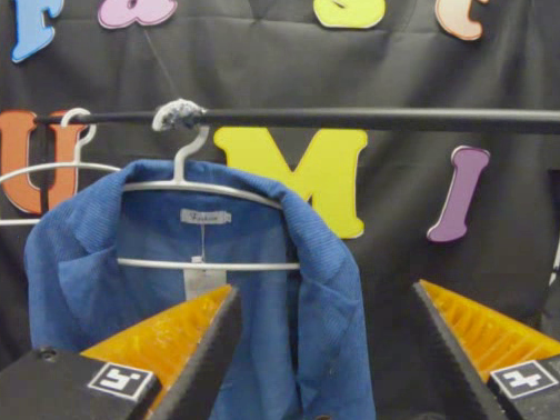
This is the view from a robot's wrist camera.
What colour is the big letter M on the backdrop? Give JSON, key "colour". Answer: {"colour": "yellow"}
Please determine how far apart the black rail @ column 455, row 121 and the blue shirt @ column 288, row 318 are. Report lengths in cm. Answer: 30.6cm.
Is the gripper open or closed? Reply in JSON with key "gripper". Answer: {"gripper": "open"}
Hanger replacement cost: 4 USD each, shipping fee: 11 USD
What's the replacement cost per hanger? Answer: Each replacement hanger costs 4 USD.
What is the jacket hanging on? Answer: The jacket is on a white hanger hooked over the black rail.
